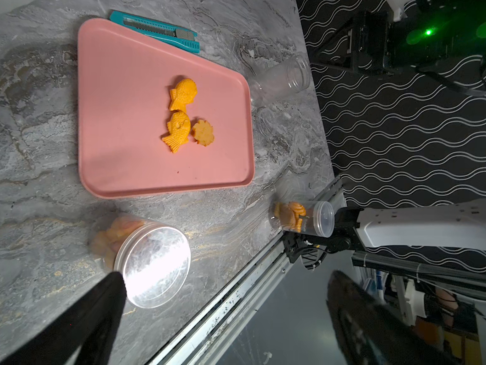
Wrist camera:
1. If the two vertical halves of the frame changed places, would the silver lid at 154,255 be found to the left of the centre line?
No.
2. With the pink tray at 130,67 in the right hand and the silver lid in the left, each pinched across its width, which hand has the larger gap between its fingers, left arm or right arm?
Right arm.
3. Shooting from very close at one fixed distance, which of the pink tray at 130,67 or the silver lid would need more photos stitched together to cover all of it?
The pink tray.
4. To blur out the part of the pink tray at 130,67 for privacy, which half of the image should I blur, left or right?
Left.
